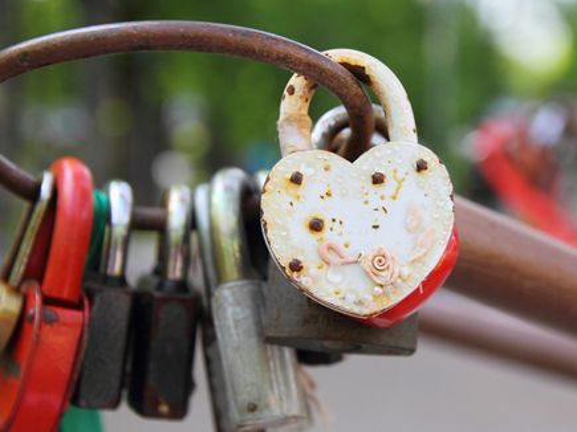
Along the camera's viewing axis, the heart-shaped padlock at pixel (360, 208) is 398 millimeters out.
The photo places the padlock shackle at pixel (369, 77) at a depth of 418 millimeters.
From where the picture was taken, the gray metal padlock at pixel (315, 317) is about 422 millimeters away.
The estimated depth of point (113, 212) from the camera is 464 millimeters.
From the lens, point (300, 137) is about 413 millimeters away.
